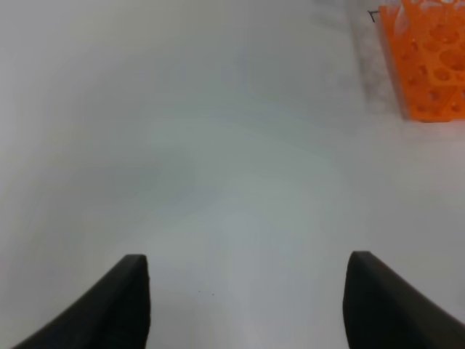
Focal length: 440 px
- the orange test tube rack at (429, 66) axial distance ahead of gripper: 336 millimeters
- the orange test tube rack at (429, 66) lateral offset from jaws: 186 millimeters right
